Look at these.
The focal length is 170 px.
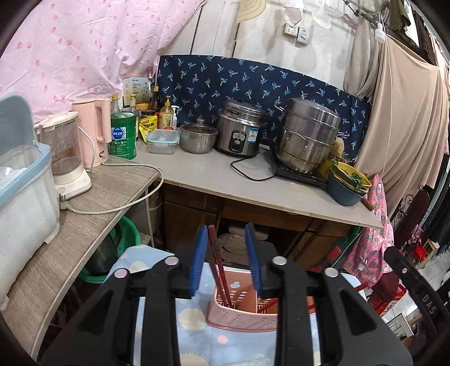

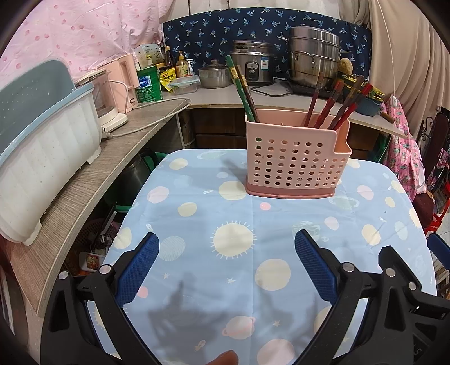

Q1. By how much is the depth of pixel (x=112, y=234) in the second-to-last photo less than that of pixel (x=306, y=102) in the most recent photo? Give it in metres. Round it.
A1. 0.09 metres

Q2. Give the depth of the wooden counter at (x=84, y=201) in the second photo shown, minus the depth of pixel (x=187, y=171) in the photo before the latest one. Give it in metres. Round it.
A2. -0.41 metres

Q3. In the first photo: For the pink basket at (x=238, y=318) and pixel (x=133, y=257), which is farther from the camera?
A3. pixel (x=133, y=257)

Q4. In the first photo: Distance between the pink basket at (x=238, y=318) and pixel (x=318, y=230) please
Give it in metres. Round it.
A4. about 0.74 metres

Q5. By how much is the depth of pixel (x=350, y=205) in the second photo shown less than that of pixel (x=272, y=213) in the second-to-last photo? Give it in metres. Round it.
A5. 0.44 metres

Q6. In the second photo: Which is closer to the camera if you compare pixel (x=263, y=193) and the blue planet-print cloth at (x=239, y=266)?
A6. the blue planet-print cloth at (x=239, y=266)

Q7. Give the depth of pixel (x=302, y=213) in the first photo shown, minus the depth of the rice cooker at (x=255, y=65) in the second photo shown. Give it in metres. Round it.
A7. -0.14 metres

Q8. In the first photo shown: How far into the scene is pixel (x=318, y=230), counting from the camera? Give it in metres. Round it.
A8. about 0.77 metres

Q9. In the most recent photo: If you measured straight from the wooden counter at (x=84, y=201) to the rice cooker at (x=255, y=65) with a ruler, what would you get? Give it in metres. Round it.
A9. about 0.90 metres

